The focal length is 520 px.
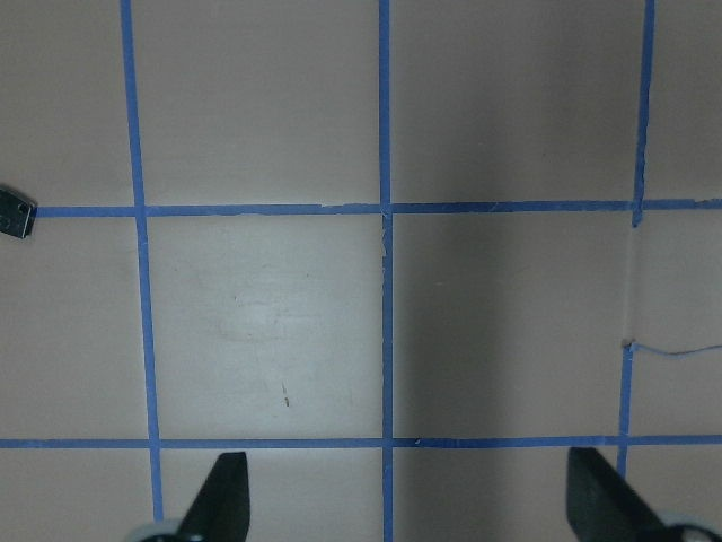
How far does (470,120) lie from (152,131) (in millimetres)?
304

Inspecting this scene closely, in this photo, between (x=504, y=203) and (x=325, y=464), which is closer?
(x=504, y=203)

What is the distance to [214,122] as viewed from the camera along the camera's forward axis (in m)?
0.499

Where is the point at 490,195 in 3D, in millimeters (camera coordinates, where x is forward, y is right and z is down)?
(505, 122, -75)

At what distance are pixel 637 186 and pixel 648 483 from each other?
12.05 inches

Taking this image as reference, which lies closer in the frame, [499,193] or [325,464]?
[499,193]

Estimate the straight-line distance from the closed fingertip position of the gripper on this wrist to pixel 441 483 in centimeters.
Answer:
42.2

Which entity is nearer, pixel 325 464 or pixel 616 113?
pixel 616 113

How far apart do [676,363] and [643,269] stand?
0.103 metres

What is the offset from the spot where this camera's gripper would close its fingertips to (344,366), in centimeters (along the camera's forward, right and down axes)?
(36.9, -3.2, 3.7)

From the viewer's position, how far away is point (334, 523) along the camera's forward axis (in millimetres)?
552

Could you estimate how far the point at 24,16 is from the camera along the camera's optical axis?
48.8 cm

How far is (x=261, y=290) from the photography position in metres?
0.520

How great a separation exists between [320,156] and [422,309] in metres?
0.180

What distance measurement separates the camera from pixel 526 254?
0.512 meters

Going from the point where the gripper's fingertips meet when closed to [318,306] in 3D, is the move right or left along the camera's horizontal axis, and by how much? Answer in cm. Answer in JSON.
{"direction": "left", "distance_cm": 5.8}

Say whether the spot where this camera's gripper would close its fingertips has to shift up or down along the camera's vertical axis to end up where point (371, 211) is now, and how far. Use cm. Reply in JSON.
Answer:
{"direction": "up", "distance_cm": 11.7}

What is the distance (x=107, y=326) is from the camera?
527 mm

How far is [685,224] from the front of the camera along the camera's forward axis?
0.506m

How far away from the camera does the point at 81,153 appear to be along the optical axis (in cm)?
50.5

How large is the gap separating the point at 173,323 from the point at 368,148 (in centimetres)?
26.0

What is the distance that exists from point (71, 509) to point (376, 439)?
1.093 ft

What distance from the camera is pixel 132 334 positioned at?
528mm

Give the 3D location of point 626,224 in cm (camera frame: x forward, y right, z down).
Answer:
(50.7, 25.5, -4.7)

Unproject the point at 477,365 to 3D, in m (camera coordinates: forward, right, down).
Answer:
(0.528, 0.115, 0.093)
